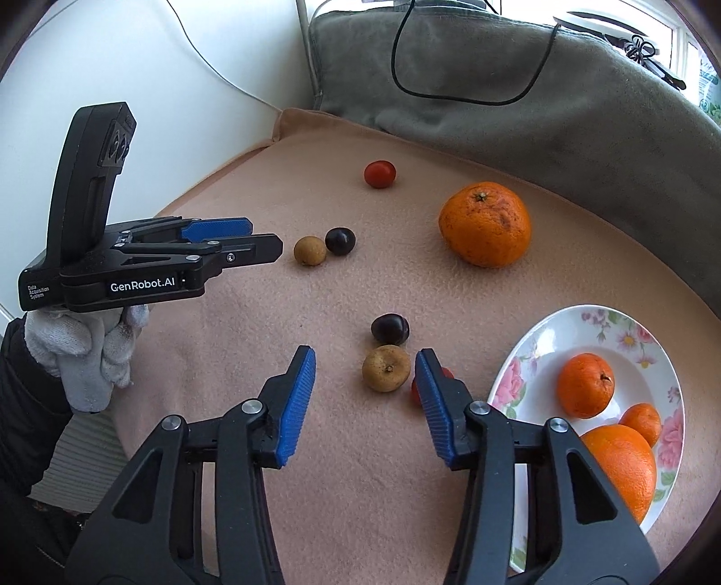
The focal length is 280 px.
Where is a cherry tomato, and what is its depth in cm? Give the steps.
Pixel: (380, 173)
Edge pixels: (363, 174), (396, 174)
Size in the image = 396 − 363 = 33 px
Actual size ≈ 3.4 cm
Depth = focal length × actual size / size in the image = 280 × 3.4 / 33 = 28.8 cm
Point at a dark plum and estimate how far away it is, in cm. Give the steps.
Pixel: (339, 241)
Edge pixels: (325, 241), (355, 241)
Size in the image = 355 − 325 = 30 px
Actual size ≈ 2.6 cm
Depth = focal length × actual size / size in the image = 280 × 2.6 / 30 = 24.3 cm
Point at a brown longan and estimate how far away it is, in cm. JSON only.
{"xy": [310, 250], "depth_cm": 21.9}
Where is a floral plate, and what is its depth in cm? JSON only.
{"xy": [581, 324], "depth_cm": 14.0}
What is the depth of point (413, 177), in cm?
28.9
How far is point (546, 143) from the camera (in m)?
0.195
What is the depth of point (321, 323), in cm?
19.3
